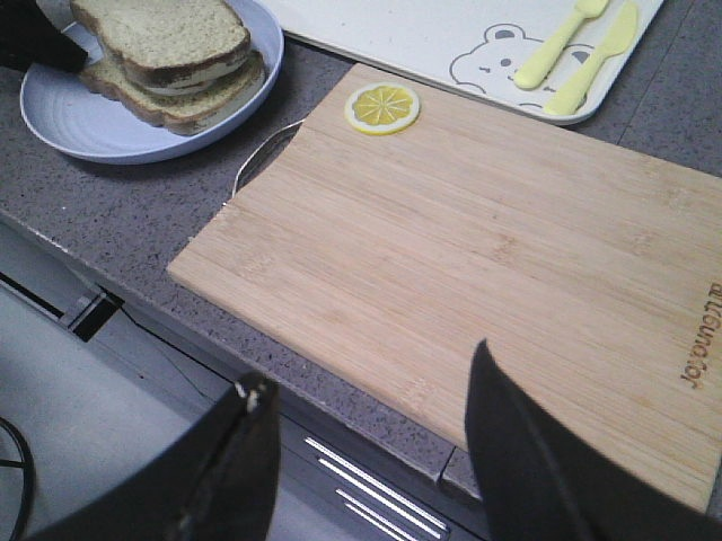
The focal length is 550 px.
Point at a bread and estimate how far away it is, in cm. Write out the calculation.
Position in the image: (174, 45)
Edges: (103, 46), (249, 46)
Span in pixels = 249 - 103 = 146 px
Physical span ≈ 11.1 cm
Depth = focal length * physical span / span in pixels = 550 * 11.1 / 146 = 41.8 cm
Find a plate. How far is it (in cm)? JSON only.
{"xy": [88, 126], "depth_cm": 47.3}
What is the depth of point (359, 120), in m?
0.426
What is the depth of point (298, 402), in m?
0.338
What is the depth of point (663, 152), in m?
0.404
